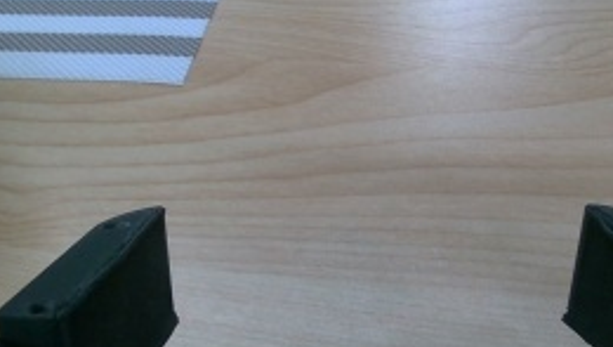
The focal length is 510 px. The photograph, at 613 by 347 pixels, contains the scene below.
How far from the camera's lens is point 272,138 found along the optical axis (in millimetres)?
171

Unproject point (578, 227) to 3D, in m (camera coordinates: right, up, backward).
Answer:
(0.076, -0.015, -0.139)

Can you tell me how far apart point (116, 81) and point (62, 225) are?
6.2 cm

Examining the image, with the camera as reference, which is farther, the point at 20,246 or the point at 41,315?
the point at 20,246

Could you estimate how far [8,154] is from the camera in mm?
178

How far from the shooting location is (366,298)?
0.13 metres

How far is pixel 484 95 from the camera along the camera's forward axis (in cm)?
17.3

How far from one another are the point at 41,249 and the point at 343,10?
0.452 feet

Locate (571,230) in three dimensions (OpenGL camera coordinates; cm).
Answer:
(7.4, -1.6, -13.9)

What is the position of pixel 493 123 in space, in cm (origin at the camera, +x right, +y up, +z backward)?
(6.1, 1.6, -16.5)

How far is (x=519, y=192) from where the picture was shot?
14.9 centimetres

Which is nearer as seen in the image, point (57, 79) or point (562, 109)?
point (562, 109)

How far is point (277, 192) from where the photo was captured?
6.20 inches

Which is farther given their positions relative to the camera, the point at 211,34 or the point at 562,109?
the point at 211,34

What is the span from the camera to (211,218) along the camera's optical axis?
155 mm

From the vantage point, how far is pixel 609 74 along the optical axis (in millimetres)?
173

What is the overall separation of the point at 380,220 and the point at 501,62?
0.08 meters

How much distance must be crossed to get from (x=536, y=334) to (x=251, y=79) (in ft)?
0.41

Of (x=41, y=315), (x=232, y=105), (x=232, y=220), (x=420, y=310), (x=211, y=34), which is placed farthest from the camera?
(x=211, y=34)

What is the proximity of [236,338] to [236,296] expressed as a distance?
12 mm

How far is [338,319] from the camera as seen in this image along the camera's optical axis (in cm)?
13.1

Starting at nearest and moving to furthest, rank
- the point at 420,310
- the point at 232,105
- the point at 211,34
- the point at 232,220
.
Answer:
the point at 420,310, the point at 232,220, the point at 232,105, the point at 211,34

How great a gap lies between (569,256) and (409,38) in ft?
0.33
